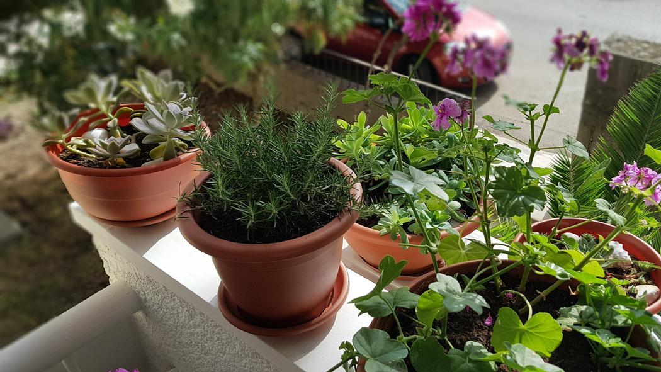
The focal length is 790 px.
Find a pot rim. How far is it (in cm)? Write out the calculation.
Position in the image: (267, 248)
Opposite edges: (186, 238), (357, 219)
Apparent size = √((357 - 186)² + (238 - 219)²) = 172 px
Actual size ≈ 22.5 cm
Depth = focal length × actual size / apparent size = 790 × 22.5 / 172 = 103.3 cm
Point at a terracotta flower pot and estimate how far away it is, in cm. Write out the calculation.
Position in the image: (276, 265)
Opposite edges: (189, 242), (338, 267)
Apparent size = √((338 - 189)² + (267 - 242)²) = 151 px
Actual size ≈ 20.9 cm
Depth = focal length × actual size / apparent size = 790 × 20.9 / 151 = 109.3 cm
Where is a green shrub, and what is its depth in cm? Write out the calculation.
Position in the image: (270, 175)
Opposite edges: (201, 211), (336, 132)
Apparent size = √((336 - 201)² + (211 - 132)²) = 156 px
Actual size ≈ 21.8 cm
Depth = focal length × actual size / apparent size = 790 × 21.8 / 156 = 110.4 cm
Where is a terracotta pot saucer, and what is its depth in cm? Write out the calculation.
Position in the image: (289, 330)
Opposite edges: (226, 319), (345, 301)
Apparent size = √((345 - 226)² + (319 - 301)²) = 120 px
Actual size ≈ 18.1 cm
Depth = focal length × actual size / apparent size = 790 × 18.1 / 120 = 119.2 cm
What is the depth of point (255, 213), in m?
1.04
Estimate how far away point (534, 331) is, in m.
0.93
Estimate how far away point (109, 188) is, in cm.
126.7
